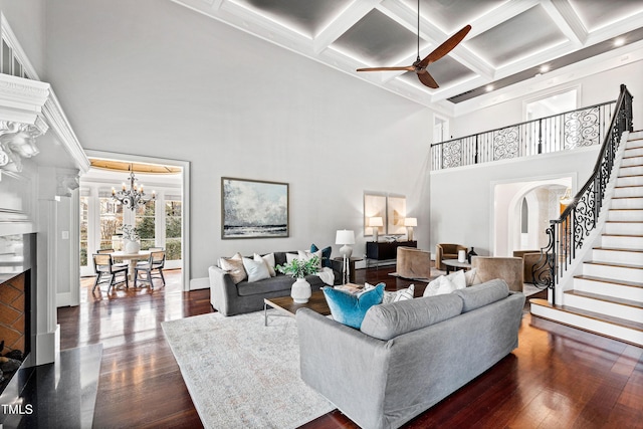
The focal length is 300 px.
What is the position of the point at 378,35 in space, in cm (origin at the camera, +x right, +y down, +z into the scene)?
(117, -369, 619)

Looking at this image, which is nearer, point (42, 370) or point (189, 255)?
point (42, 370)

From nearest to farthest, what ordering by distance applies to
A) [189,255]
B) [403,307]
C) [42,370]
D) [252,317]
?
1. [403,307]
2. [42,370]
3. [252,317]
4. [189,255]

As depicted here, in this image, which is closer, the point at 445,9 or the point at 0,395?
the point at 0,395

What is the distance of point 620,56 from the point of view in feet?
22.0

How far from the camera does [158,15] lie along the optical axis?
16.3 ft

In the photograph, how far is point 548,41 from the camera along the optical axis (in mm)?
6500

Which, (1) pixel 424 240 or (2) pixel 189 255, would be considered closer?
(2) pixel 189 255

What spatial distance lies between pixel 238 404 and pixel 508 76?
9298 mm

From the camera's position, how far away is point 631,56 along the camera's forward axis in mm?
6570

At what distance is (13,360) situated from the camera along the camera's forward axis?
7.63ft

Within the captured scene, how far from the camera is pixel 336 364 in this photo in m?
1.98

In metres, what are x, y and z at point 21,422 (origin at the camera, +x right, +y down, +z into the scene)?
(-1.90, 1.32, 1.90)

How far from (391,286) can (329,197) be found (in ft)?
8.22

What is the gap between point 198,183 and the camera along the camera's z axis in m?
5.34

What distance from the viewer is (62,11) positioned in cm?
421

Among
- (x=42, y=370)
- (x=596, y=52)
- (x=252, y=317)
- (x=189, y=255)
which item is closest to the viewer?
(x=42, y=370)

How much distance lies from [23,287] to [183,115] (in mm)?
3502

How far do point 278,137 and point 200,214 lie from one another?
2251 mm

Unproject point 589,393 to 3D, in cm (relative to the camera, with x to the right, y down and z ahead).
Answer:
(200, 133, 224)

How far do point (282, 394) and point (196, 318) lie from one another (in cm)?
209

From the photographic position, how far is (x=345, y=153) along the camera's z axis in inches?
289

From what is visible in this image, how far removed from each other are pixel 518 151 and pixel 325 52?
18.3 feet
